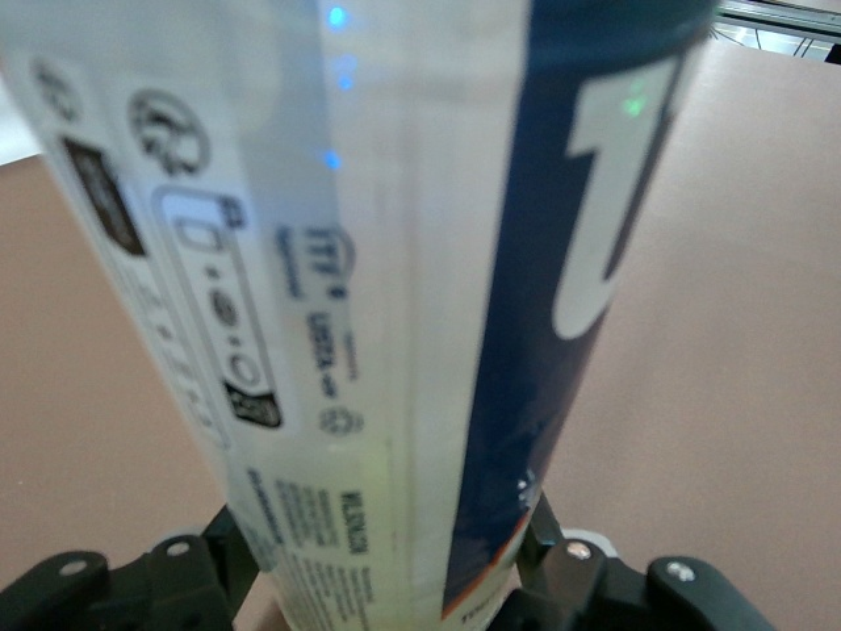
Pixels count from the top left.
Prompt: how far is the hand from the can at the finger tips
Answer in centimeters. Number only.
Response: 13

